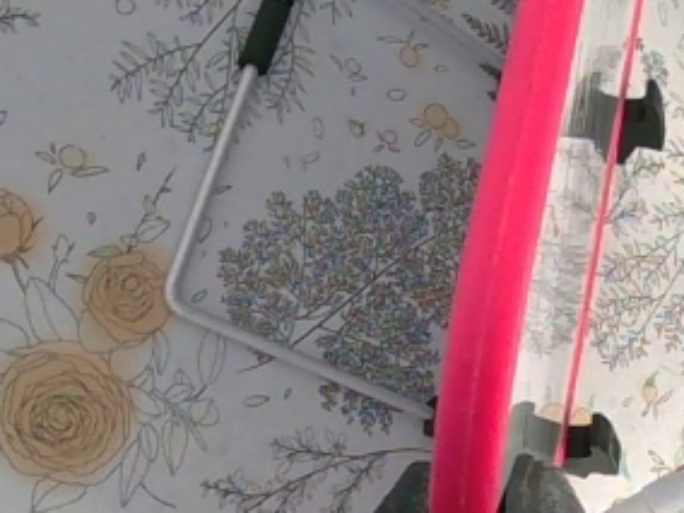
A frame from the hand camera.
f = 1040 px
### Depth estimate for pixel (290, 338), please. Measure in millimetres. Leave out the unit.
347

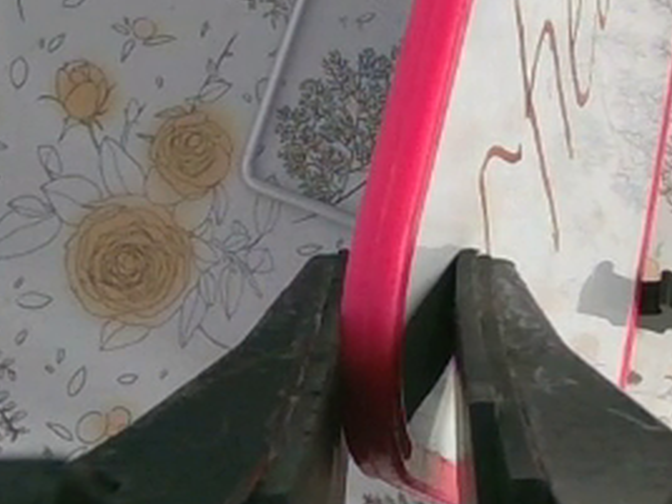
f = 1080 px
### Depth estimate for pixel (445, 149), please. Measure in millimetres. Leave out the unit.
130

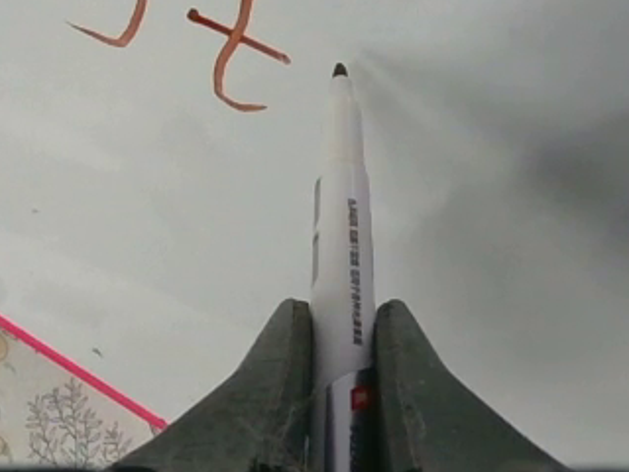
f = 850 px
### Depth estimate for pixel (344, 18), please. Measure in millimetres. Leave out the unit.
184

